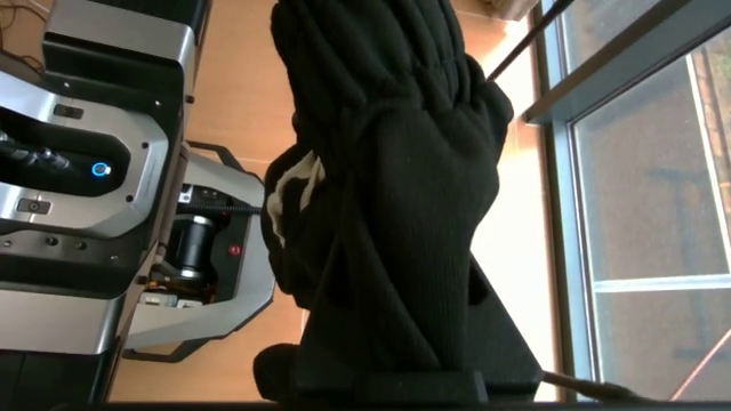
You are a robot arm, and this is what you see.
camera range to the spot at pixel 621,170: 125.5 cm.
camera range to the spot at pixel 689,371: 100.7 cm.
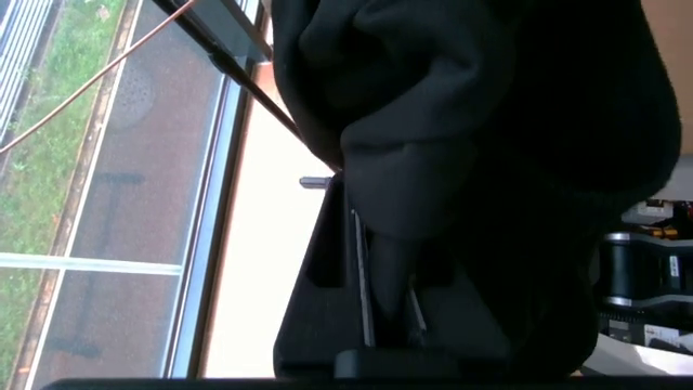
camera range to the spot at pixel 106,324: 107.5 cm.
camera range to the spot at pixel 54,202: 89.9 cm.
